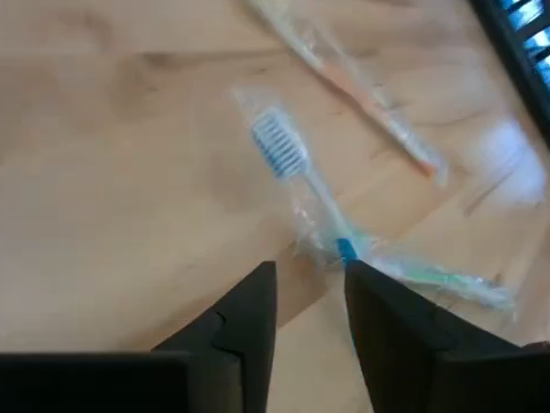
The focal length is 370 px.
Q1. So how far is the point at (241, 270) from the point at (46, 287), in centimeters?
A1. 6.9

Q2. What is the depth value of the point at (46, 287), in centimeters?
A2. 11.3

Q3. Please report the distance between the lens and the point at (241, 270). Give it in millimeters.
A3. 154

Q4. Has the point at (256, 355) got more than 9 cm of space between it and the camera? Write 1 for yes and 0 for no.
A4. 0

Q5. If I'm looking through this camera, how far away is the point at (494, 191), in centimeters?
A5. 33.7

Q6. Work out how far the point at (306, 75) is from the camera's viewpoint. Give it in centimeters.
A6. 22.7

